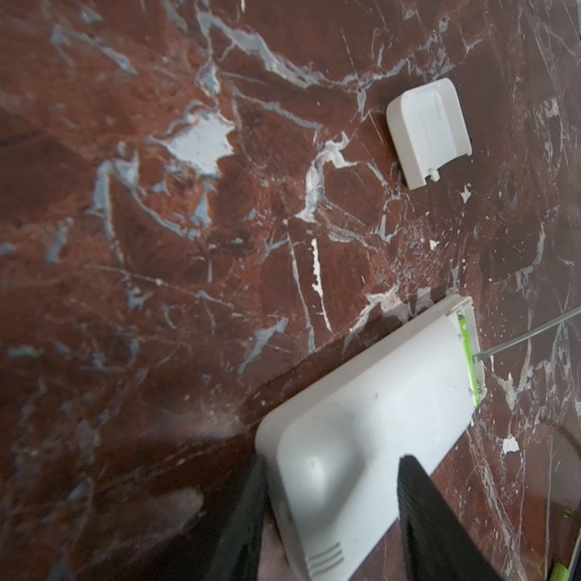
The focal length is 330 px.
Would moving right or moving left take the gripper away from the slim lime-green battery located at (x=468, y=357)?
Left.
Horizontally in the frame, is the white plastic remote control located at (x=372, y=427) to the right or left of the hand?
Right.
